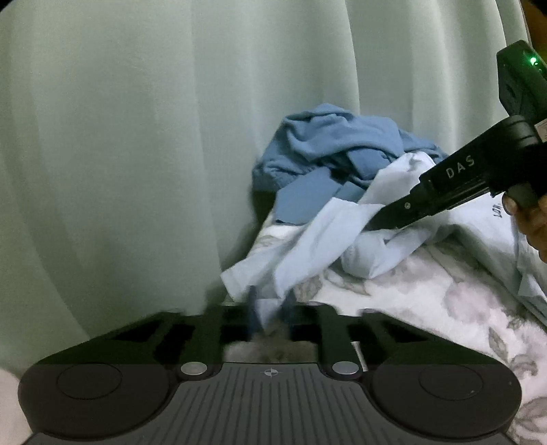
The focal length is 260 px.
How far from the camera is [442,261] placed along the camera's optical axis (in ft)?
0.616

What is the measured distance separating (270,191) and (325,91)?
0.246m

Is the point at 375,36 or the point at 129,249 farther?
the point at 375,36

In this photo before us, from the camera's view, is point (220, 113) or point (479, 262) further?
point (220, 113)

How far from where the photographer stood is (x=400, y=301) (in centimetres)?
15.5

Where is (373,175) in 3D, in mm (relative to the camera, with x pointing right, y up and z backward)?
(139, 79, -326)

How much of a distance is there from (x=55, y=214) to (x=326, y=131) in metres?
0.341

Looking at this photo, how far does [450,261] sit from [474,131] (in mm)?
466

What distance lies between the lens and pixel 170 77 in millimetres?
151

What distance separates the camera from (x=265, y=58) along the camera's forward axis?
0.409 meters

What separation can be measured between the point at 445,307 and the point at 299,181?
24.7cm

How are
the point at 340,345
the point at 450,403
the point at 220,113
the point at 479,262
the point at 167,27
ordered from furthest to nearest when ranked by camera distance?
the point at 220,113
the point at 479,262
the point at 167,27
the point at 340,345
the point at 450,403

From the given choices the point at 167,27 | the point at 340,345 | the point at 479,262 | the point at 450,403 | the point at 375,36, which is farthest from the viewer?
the point at 375,36

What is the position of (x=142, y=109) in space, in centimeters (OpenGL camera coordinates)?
(-8.9, 8.4, -14.3)

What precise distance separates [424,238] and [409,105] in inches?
15.05

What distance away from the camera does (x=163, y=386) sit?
5.0 centimetres

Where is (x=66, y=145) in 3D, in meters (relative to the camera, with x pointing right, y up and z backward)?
(-0.130, 0.055, -0.114)

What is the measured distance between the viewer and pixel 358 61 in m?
0.417

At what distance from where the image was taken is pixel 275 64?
1.386 ft

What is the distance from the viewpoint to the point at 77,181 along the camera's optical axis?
0.416 feet

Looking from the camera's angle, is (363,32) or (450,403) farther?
(363,32)

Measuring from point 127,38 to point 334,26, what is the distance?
1.430 ft

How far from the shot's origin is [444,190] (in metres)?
0.145
